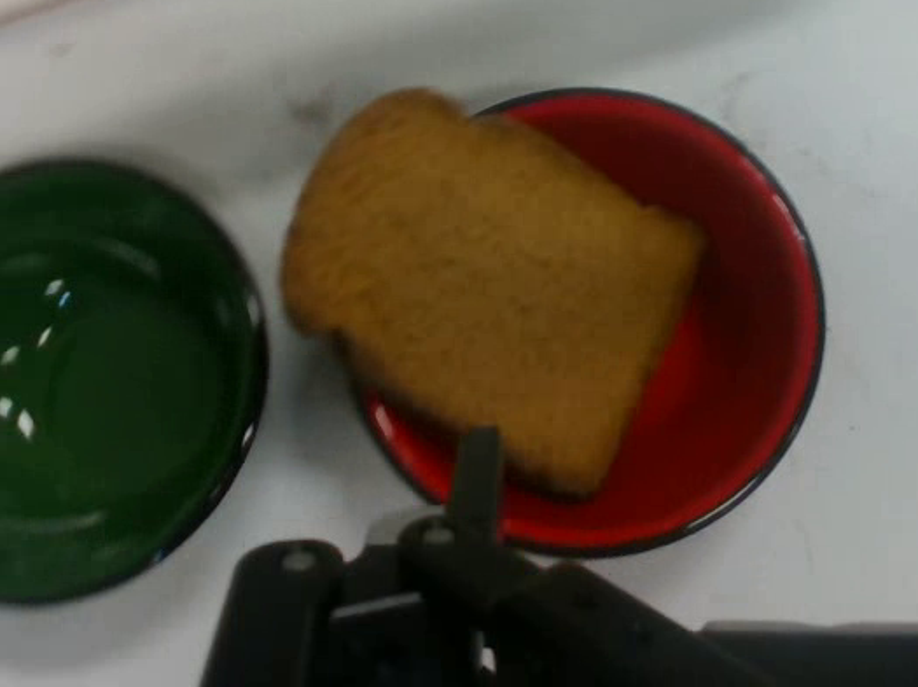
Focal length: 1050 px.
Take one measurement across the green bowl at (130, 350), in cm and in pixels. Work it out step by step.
Physical span: about 13.7 cm
Edges: (130, 170), (130, 575)
Span in the image = 575 - 170 = 405 px
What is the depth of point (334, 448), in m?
0.406
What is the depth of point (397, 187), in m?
0.338
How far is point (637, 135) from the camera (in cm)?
36.2
